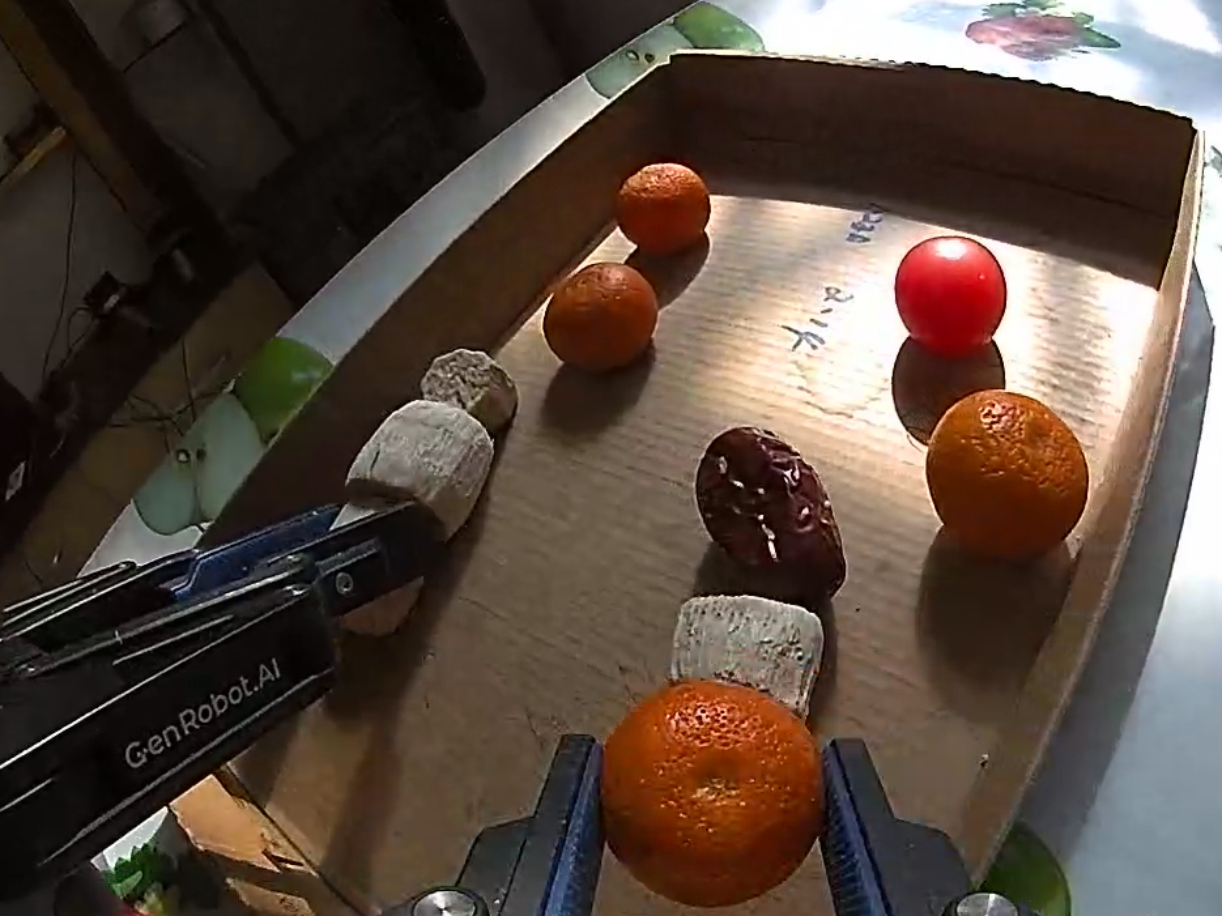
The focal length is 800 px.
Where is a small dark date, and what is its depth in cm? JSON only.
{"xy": [763, 499], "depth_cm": 16.3}
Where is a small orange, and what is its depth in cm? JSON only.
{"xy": [603, 310], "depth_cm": 21.5}
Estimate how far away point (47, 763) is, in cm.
7.9
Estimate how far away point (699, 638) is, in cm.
14.8
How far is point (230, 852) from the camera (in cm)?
14.2
